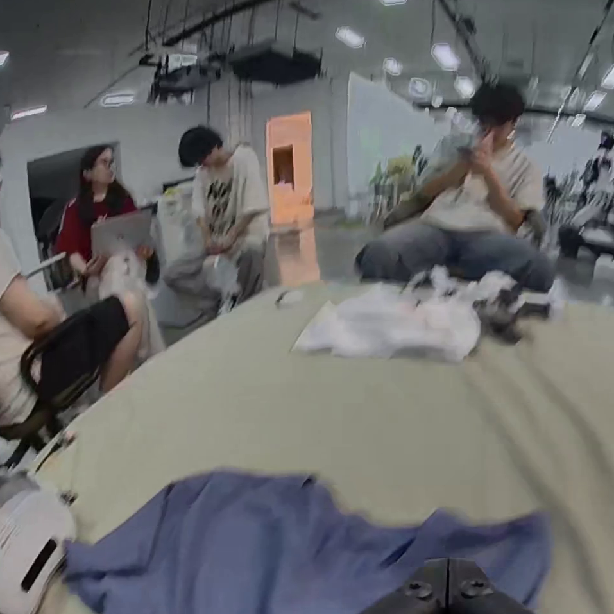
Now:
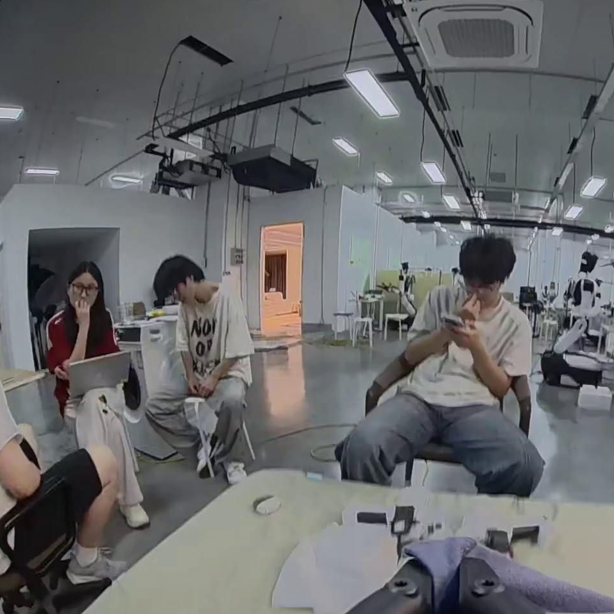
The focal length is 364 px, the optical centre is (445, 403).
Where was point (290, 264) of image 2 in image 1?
[297, 156]
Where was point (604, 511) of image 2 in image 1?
[613, 310]
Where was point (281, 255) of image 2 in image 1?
[288, 149]
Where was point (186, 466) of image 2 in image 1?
hidden
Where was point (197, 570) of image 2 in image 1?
[223, 342]
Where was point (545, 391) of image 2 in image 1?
[561, 264]
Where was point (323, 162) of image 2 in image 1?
[327, 53]
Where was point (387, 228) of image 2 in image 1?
[398, 116]
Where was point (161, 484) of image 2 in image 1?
hidden
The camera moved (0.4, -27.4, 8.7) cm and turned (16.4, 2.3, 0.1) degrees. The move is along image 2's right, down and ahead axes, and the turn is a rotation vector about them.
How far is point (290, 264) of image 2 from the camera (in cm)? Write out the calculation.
In image 1: (297, 156)
Lens distortion: too large to triangulate
Depth ≈ 650.5 cm
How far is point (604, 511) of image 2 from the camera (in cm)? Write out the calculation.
In image 1: (613, 310)
Lens distortion: too large to triangulate
Depth ≈ 88.5 cm
